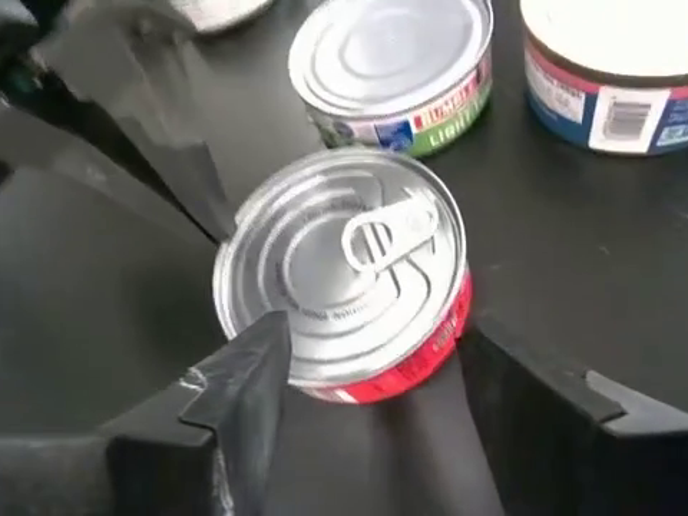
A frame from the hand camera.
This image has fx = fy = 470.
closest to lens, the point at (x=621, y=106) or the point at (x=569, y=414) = point at (x=569, y=414)
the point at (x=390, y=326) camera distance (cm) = 13.5
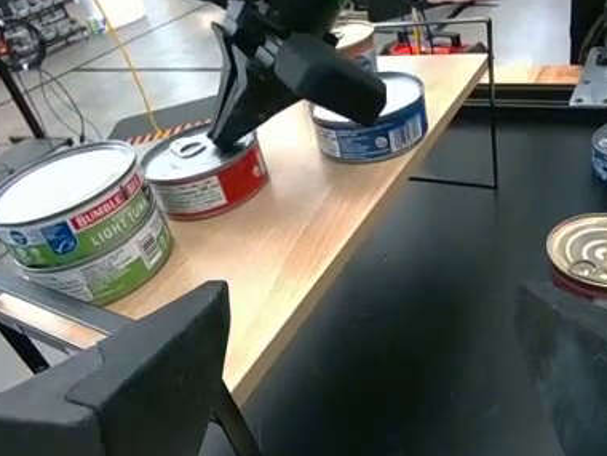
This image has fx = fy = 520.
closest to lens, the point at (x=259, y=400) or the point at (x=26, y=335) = point at (x=26, y=335)
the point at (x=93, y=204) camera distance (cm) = 27.3
